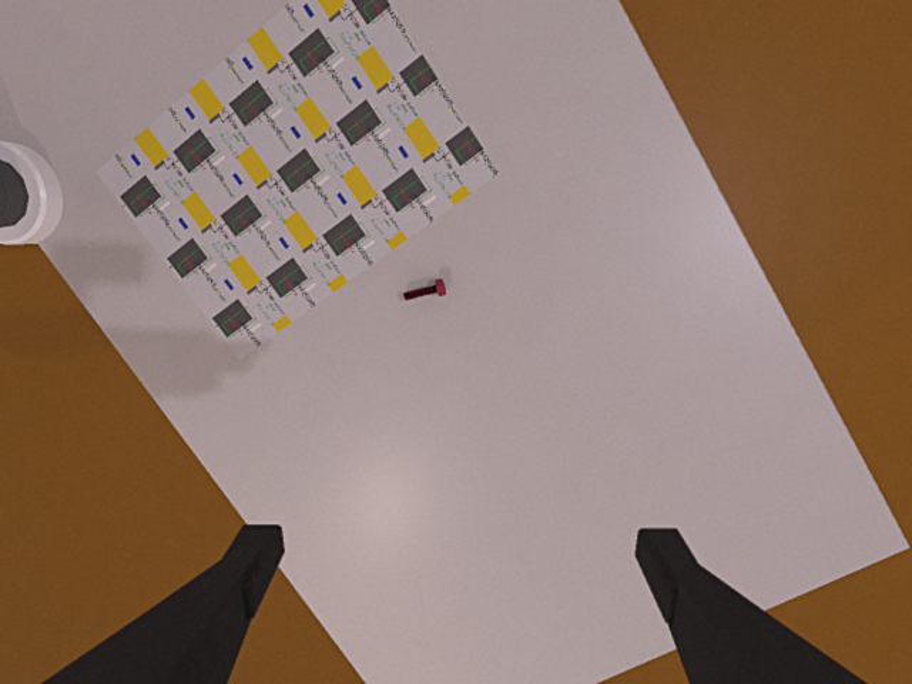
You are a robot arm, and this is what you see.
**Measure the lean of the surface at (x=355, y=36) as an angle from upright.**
90 degrees

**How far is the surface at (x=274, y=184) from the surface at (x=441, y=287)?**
174 mm

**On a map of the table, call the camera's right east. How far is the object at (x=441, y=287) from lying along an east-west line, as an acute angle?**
15 degrees

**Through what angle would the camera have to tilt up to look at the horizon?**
77 degrees

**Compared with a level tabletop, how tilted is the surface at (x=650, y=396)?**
0 degrees

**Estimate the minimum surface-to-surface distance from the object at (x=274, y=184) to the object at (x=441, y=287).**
37 mm

